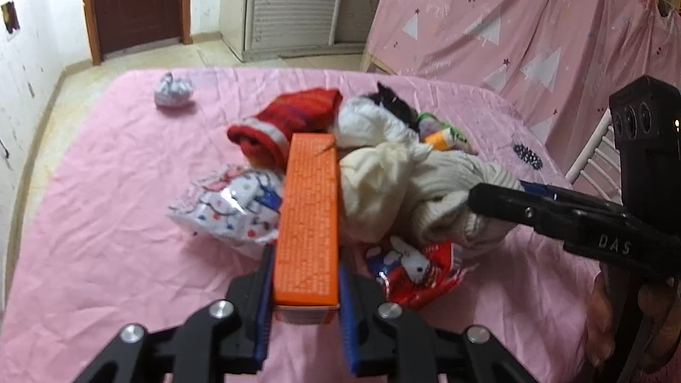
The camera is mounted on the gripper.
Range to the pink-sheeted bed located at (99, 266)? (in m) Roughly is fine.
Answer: 0.14 meters
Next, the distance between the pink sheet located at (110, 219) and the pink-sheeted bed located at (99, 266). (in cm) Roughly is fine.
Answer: 4 centimeters
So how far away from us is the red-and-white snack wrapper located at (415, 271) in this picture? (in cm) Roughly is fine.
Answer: 14 centimeters
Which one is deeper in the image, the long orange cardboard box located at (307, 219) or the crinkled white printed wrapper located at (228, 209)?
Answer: the crinkled white printed wrapper
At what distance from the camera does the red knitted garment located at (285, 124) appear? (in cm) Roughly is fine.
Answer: 17 centimeters
